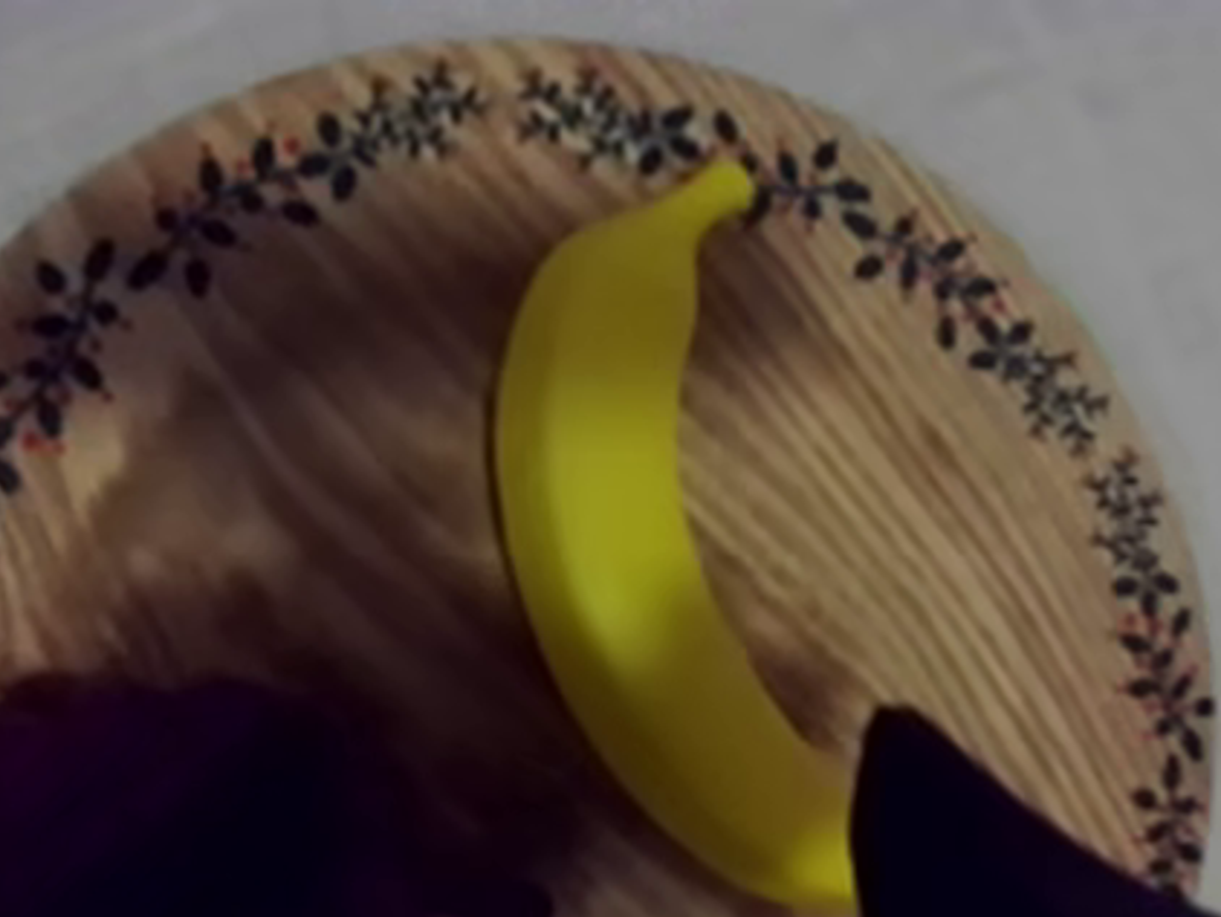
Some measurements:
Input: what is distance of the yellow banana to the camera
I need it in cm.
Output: Roughly 18.4 centimeters.
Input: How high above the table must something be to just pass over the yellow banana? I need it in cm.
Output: Its top is 3.1 centimeters up.
